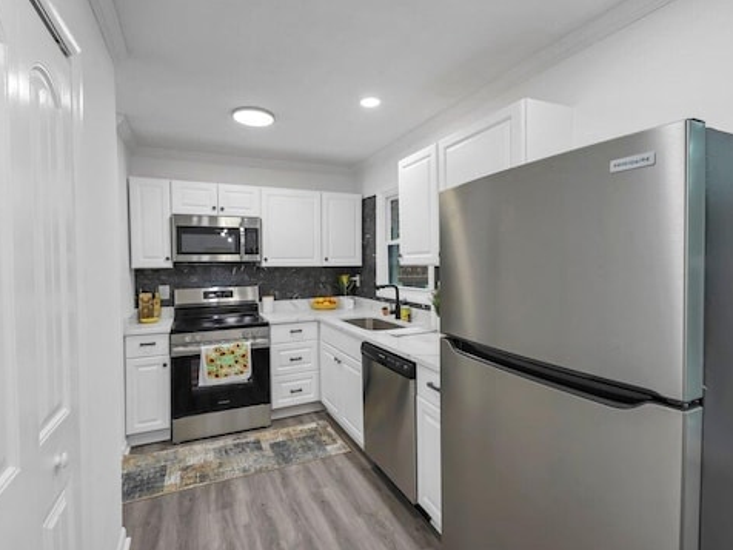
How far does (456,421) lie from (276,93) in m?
2.15

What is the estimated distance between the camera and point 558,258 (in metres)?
0.97

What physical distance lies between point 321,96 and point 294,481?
2.49m

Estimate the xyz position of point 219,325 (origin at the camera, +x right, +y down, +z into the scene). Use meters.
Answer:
(-1.22, 0.41, 2.97)

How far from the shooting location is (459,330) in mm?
1313

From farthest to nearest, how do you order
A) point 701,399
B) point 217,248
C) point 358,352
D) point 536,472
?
1. point 217,248
2. point 358,352
3. point 536,472
4. point 701,399

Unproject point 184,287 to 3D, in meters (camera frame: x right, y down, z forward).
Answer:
(-1.77, 0.11, 3.46)

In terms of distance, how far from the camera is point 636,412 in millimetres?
848

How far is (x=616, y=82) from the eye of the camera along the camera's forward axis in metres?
1.65

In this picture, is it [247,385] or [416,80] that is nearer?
[416,80]

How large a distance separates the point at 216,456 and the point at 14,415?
2191 mm

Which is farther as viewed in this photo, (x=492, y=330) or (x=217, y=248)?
(x=217, y=248)

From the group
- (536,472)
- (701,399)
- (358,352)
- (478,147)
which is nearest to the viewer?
(701,399)

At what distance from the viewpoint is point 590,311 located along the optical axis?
0.91 metres

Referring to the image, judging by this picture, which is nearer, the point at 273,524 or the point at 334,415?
the point at 273,524

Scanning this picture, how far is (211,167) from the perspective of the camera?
11.7ft

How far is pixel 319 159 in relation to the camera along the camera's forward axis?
12.5ft

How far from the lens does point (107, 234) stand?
1508mm

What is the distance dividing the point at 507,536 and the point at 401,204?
194 centimetres

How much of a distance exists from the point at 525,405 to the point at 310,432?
2364 mm

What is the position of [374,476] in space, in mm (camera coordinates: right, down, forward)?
(44, 1305, 2442)

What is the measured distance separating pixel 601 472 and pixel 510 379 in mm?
289

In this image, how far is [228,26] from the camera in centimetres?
165
